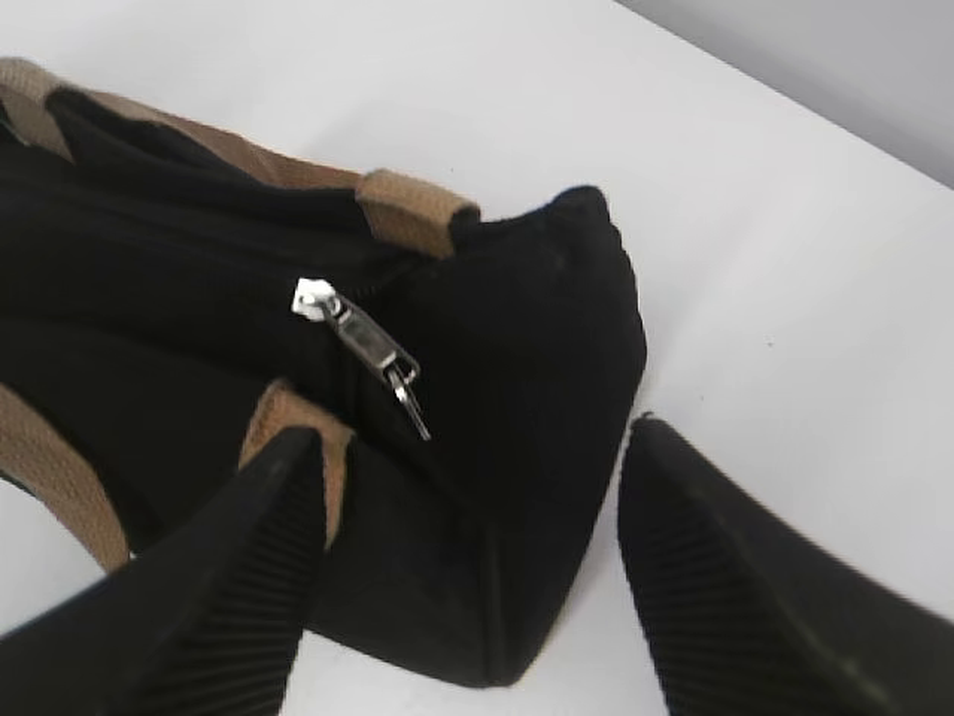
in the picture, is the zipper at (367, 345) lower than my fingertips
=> No.
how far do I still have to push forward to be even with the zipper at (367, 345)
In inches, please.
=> 2.1 inches.
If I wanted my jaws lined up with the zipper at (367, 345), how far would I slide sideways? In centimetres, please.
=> Left by 2.4 centimetres.
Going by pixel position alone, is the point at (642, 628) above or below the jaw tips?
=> Below.
